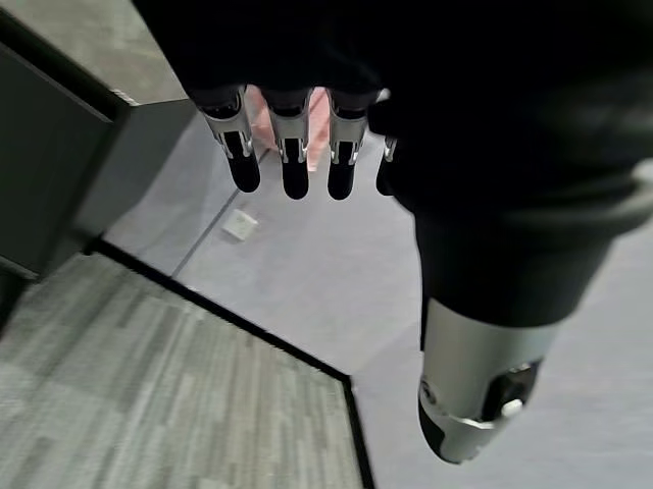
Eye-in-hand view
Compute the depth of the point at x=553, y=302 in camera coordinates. Its depth is about 6.1 cm.
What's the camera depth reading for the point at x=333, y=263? The depth is 103.3 cm.
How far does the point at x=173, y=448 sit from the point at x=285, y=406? 37.5 cm
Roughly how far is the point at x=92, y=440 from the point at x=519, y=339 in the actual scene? Roughly 81.0 cm.
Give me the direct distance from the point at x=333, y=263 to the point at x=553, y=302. I'd say 97.3 cm.
